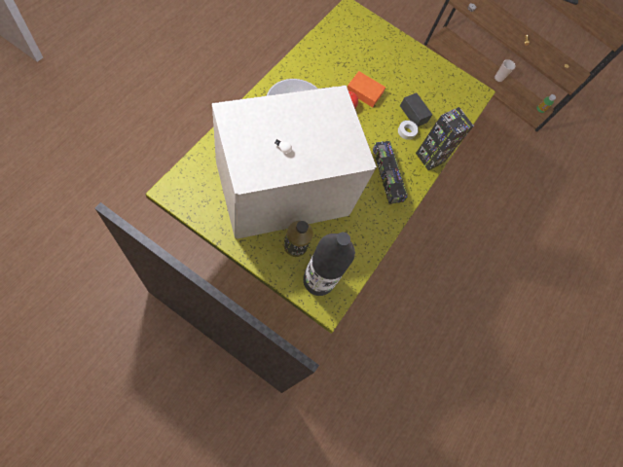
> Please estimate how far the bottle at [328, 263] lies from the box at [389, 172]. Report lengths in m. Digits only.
0.48
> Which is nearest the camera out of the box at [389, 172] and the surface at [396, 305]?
box at [389, 172]
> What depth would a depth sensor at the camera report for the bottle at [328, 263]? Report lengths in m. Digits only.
1.04
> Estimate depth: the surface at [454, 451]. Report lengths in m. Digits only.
1.81
